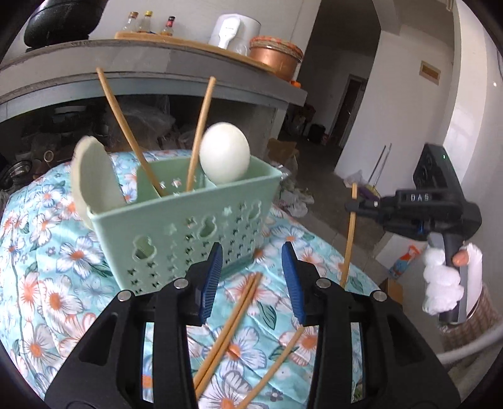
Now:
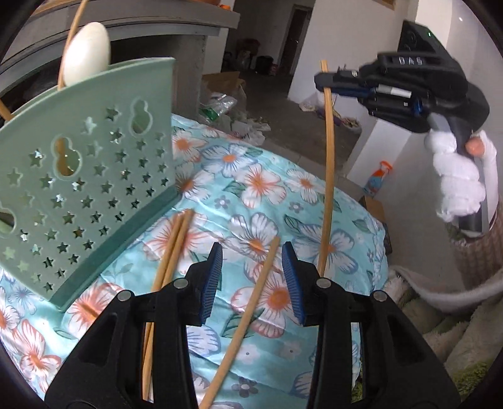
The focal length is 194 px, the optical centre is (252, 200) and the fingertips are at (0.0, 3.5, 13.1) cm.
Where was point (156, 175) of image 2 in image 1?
[246, 245]
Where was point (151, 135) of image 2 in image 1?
[255, 221]
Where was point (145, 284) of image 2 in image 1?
[222, 316]
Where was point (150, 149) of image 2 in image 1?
[251, 229]
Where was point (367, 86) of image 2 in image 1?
[384, 214]
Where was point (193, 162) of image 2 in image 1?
[264, 236]
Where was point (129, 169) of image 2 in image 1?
[235, 239]
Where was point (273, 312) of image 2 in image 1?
[304, 350]
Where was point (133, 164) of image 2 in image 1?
[238, 237]
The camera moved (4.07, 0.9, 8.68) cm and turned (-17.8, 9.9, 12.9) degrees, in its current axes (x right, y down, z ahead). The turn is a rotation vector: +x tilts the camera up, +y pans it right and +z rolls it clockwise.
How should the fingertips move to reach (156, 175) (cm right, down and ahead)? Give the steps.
In image 1: (246, 245)
Lens distortion: too large to triangulate
Estimated depth ≈ 15.7 cm
Right of the camera ≈ -8.6 cm
Down from the camera ≈ -2.2 cm
From the fingertips = (right, down, depth) - fingertips = (-8.6, -2.2, 15.7) - (0.0, 3.5, 13.1) = (-8.6, -5.7, 2.6) cm
Between the fingers? no
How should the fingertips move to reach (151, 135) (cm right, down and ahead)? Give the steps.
In image 1: (255, 221)
Lens distortion: too large to triangulate
Estimated depth ≈ 12.8 cm
Right of the camera ≈ -7.8 cm
Down from the camera ≈ -5.0 cm
From the fingertips = (right, down, depth) - fingertips = (-7.8, -5.0, 12.8) - (0.0, 3.5, 13.1) = (-7.8, -8.5, -0.3) cm
Between the fingers? no
